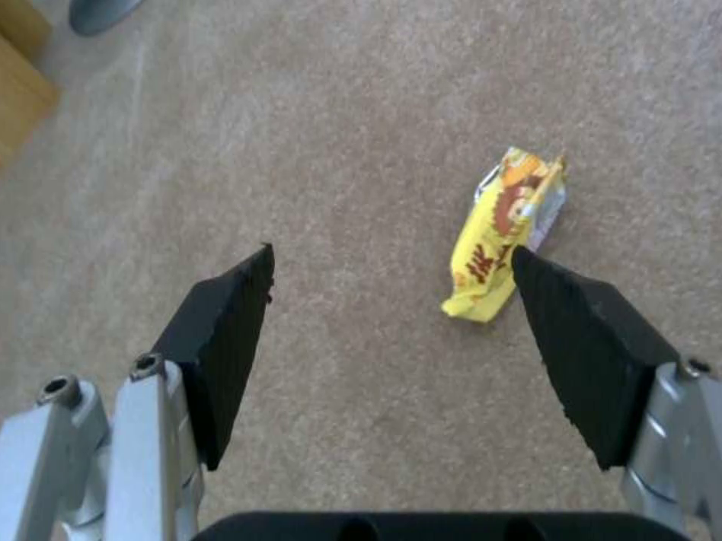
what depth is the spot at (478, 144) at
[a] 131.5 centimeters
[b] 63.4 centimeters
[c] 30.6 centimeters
[c] 30.6 centimeters

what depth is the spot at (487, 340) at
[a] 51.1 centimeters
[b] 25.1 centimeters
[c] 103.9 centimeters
[b] 25.1 centimeters

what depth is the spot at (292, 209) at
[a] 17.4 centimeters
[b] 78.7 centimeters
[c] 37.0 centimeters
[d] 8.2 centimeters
[c] 37.0 centimeters

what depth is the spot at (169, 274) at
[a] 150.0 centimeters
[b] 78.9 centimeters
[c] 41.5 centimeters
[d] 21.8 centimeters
[c] 41.5 centimeters

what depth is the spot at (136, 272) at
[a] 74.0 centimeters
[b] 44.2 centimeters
[b] 44.2 centimeters

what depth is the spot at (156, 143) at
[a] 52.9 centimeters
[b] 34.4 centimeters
[a] 52.9 centimeters

